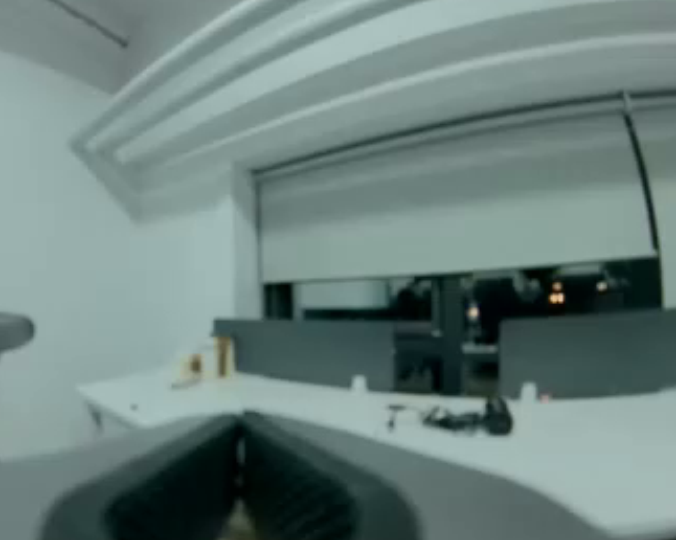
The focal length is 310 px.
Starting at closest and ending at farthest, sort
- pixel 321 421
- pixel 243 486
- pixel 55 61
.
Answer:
pixel 243 486 → pixel 321 421 → pixel 55 61

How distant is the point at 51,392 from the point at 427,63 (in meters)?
2.33

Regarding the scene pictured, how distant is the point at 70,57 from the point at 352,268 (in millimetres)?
2295

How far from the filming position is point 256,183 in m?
1.66

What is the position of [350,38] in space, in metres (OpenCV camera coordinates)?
(0.102, -0.928, 1.137)

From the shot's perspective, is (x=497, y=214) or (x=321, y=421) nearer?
(x=321, y=421)

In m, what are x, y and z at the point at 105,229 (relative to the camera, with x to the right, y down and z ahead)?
(-1.368, -0.249, 1.526)

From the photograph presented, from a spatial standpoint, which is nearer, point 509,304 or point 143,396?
point 143,396

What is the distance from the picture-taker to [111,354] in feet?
4.87

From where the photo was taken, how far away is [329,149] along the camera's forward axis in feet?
4.82

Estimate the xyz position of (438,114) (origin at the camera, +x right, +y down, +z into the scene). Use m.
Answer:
(0.427, -0.613, 1.229)

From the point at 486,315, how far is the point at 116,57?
2.90m

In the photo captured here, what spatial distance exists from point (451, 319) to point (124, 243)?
1.84 metres

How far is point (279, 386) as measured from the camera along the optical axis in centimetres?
116.5

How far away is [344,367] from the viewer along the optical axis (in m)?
1.14

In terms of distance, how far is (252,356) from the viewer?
50.57 inches

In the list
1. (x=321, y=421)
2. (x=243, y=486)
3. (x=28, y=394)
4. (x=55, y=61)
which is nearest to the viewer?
(x=243, y=486)

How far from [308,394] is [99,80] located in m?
2.41

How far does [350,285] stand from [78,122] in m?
1.89

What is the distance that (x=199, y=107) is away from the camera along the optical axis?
143.8 centimetres

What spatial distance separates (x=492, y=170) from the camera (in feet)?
4.12

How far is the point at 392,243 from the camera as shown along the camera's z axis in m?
1.39

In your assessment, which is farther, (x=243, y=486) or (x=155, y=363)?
(x=155, y=363)
